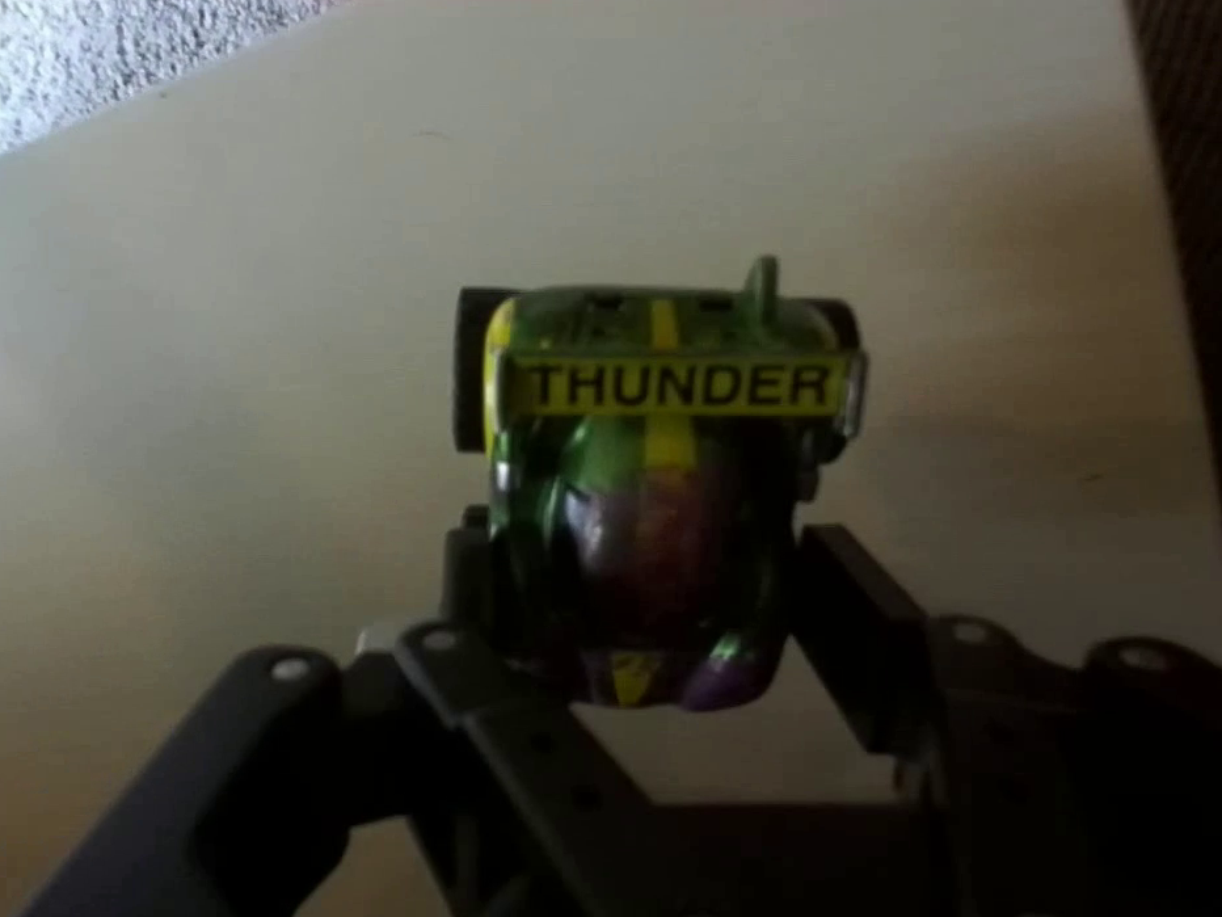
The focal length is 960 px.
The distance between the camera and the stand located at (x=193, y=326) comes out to 0.254m.
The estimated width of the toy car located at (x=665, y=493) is 0.049m.
